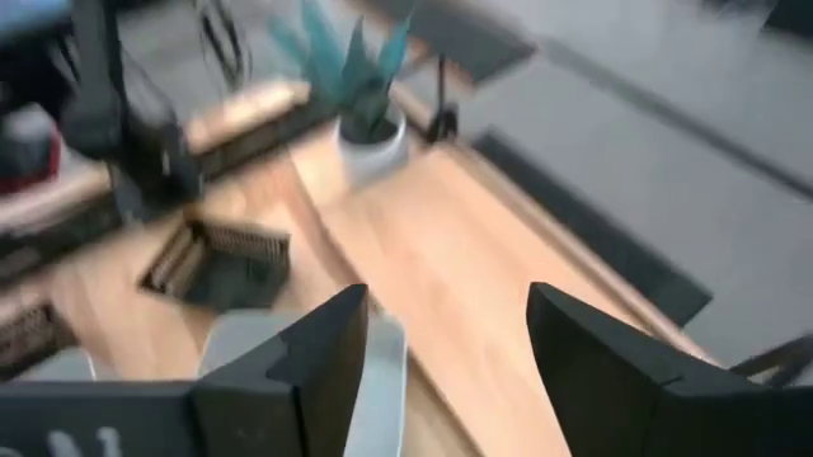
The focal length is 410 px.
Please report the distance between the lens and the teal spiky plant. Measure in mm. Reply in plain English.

Approximately 483 mm.

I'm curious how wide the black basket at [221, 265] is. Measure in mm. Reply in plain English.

Probably around 107 mm.

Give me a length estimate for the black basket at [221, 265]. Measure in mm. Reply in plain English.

About 161 mm.

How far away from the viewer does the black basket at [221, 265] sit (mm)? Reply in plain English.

I'd estimate 535 mm.

